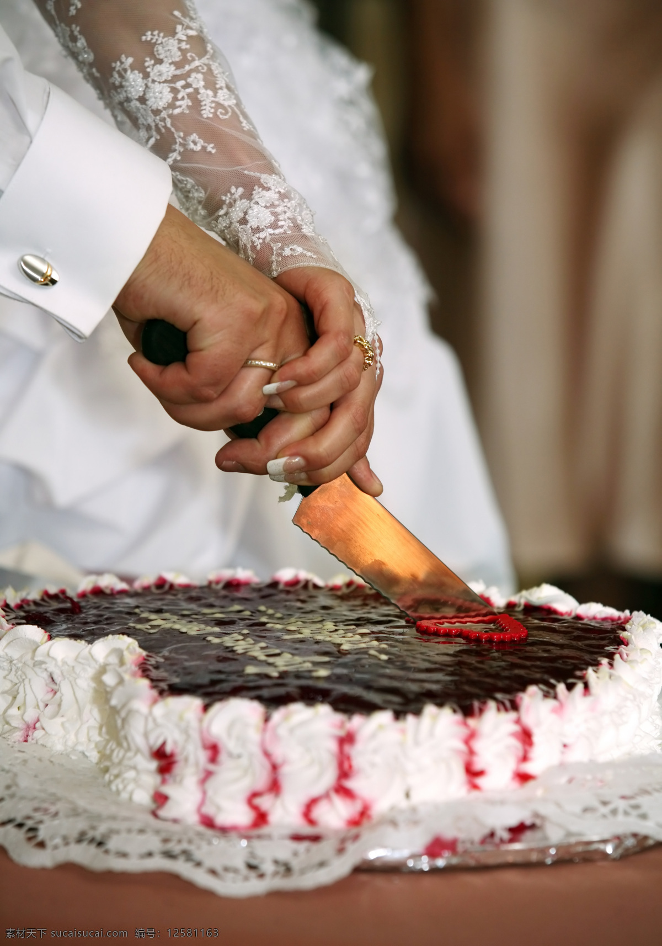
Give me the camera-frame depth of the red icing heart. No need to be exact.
61 cm.

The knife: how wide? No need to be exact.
4 cm.

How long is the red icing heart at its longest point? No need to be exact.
6 cm.

